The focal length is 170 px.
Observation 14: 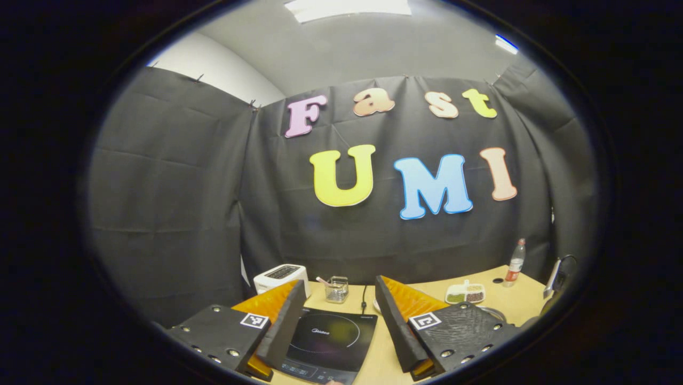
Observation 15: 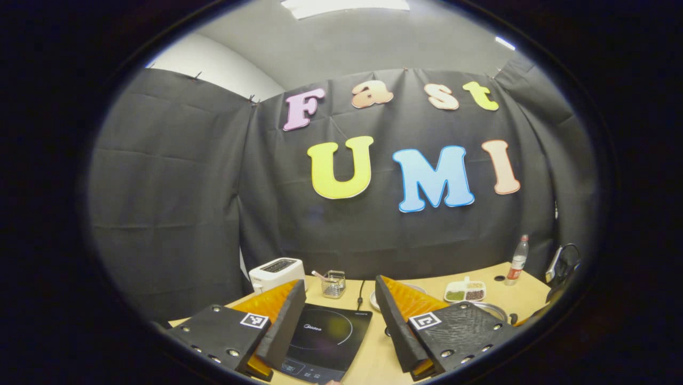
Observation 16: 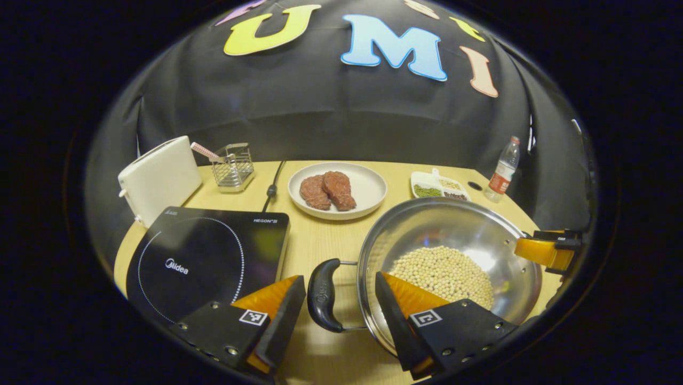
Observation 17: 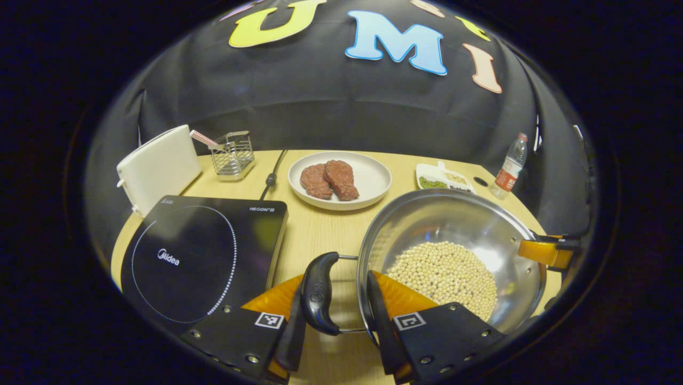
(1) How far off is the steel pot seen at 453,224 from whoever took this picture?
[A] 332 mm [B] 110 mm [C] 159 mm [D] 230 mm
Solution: [D] 230 mm
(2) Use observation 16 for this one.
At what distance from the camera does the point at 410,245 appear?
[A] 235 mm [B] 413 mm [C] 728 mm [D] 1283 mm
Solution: [A] 235 mm
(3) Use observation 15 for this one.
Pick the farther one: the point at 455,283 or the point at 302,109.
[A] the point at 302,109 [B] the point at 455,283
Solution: [A] the point at 302,109
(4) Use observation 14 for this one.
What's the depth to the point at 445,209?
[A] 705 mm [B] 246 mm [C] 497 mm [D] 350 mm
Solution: [A] 705 mm
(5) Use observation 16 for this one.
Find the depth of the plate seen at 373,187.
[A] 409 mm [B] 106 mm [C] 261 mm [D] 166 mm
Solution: [A] 409 mm
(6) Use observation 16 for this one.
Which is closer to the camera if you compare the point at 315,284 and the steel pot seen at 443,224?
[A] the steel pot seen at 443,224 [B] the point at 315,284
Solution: [B] the point at 315,284
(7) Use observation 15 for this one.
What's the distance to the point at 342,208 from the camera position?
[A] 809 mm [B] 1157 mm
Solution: [A] 809 mm
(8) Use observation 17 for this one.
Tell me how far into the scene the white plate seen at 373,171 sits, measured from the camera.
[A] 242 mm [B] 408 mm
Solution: [B] 408 mm
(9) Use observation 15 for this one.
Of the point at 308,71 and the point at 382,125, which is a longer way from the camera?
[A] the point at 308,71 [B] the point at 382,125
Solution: [A] the point at 308,71
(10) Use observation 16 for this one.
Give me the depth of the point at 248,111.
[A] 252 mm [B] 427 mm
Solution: [B] 427 mm
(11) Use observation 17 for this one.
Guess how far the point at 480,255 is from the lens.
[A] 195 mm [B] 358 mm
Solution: [A] 195 mm
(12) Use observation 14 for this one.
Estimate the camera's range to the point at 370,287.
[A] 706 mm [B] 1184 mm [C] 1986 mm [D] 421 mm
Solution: [A] 706 mm
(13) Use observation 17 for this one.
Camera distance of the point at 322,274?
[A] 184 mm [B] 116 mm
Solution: [B] 116 mm
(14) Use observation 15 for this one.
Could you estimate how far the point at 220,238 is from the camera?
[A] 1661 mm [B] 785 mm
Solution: [B] 785 mm
